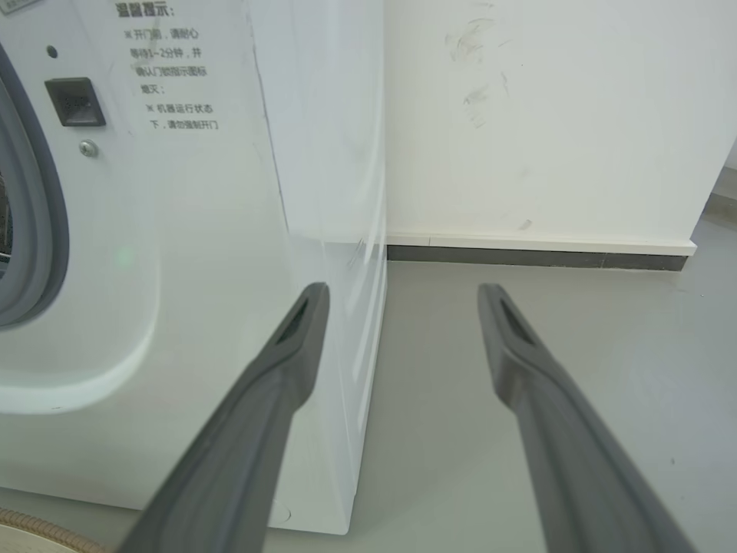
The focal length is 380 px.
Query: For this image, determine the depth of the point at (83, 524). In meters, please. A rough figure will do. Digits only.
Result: 0.48
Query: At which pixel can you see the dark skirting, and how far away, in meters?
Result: (539, 256), 0.86m
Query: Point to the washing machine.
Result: (200, 230)
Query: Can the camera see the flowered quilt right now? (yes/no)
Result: No
